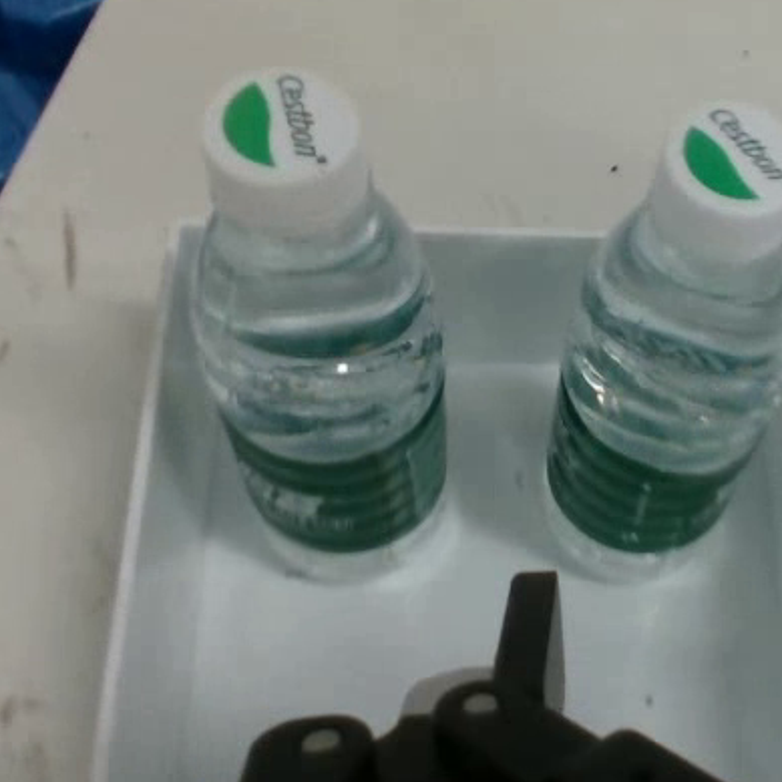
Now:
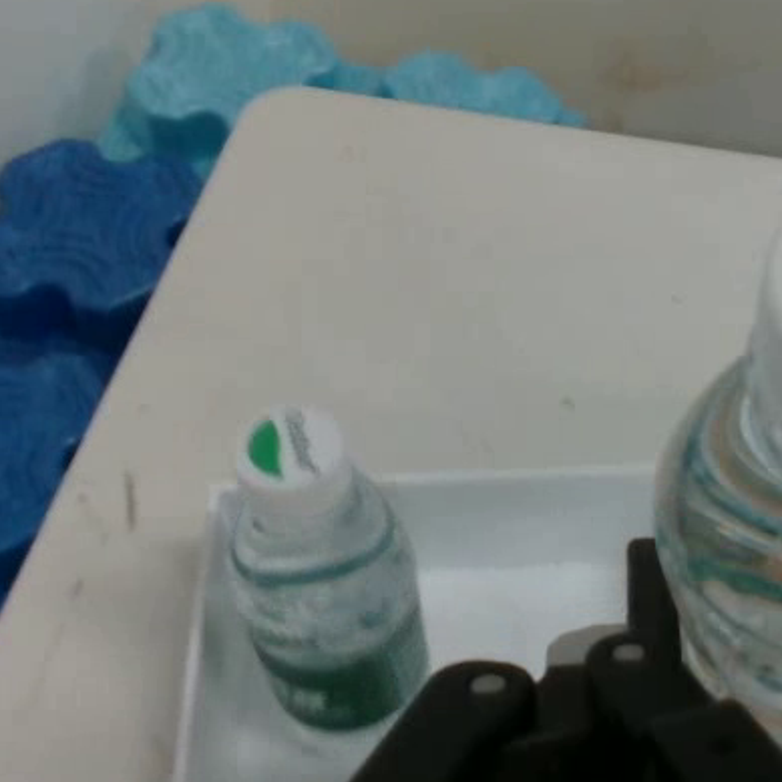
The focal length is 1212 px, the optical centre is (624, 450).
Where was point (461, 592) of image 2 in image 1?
[488, 388]
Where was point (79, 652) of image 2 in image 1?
[1, 432]
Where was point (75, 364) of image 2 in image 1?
[5, 84]
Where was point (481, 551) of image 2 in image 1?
[516, 338]
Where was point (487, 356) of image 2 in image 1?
[522, 105]
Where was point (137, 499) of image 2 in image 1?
[79, 248]
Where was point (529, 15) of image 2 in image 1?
out of view
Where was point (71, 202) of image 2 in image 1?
out of view
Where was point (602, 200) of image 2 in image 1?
out of view
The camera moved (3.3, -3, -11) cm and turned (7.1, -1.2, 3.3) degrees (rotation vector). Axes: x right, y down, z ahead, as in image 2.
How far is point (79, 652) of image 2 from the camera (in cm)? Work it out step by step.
Match in image 1: (1, 432)
Lens distortion: too large to triangulate
Depth ≈ 52.1 cm
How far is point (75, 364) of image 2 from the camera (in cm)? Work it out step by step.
Match in image 1: (5, 84)
Lens distortion: small
With the camera's turn undone = (5, 84) rotated by (-7.1, 1.2, -3.3) degrees = (38, 279)
Disparity in y = 279 − 364 = -85 px
Pixels from centre = 279 − 450 = -171 px
Depth = (focal length × move down − pixels from centre × move ahead) ÷ disparity = (1212 × (-3) − (-171) × (-11)) ÷ (-85) = (-3636 − 1881) ÷ (-85) = -5517 ÷ (-85) = 64.9 cm
